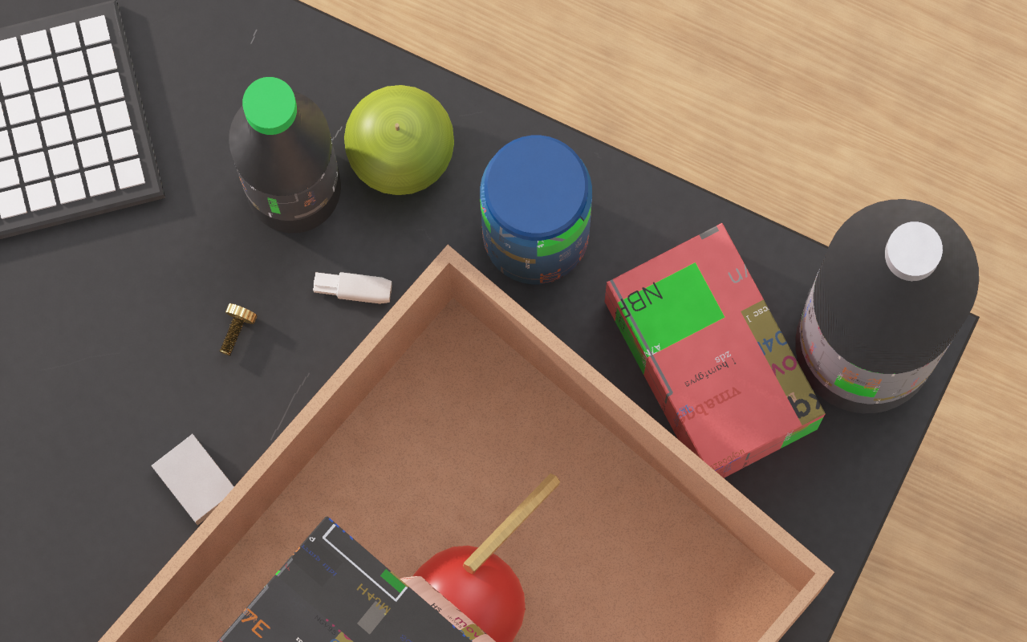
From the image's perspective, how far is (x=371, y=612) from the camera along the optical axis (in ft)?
6.962

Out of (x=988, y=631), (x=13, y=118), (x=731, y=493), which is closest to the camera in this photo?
(x=731, y=493)

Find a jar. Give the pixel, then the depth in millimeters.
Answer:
(536, 209), 2264 millimeters

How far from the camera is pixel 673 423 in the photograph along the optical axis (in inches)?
93.19

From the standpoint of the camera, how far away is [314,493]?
2.381 metres

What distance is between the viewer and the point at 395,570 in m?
2.372

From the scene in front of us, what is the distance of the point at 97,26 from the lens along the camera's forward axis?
2.418 m

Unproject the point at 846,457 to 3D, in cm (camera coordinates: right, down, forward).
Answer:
(20.6, 8.4, 238.6)

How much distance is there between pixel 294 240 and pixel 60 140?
159 mm

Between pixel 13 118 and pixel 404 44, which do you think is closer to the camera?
pixel 13 118

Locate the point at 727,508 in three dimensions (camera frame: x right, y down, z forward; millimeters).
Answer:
(128, 112, 2295)

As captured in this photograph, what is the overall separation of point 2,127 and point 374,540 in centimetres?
34.9

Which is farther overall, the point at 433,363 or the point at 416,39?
the point at 416,39

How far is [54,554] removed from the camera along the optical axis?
2.378m

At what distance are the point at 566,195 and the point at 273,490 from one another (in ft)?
0.865

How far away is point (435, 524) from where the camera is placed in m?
2.377

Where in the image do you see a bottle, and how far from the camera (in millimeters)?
[886,305], 2132 millimeters

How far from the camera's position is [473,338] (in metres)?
2.397

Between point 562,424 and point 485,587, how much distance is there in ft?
0.457
